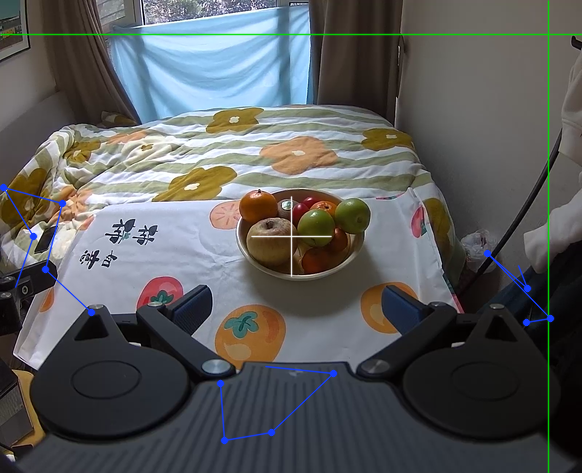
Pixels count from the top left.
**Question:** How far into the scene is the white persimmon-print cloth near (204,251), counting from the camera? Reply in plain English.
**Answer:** It's about 42.8 cm away.

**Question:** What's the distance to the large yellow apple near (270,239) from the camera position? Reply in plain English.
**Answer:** About 36.0 cm.

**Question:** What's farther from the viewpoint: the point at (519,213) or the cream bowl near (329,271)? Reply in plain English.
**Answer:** Farther: the point at (519,213)

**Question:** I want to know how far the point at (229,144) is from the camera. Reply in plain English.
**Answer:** 107.2 cm from the camera.

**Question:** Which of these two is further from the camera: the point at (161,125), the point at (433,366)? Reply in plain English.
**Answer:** The point at (161,125), it's more distant.

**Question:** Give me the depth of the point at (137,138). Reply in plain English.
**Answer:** The camera is 113.5 cm from the point at (137,138).

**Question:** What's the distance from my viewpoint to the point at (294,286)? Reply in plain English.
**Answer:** Close to 37.8 cm.

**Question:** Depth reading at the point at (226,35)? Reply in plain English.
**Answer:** 129.4 cm from the camera.

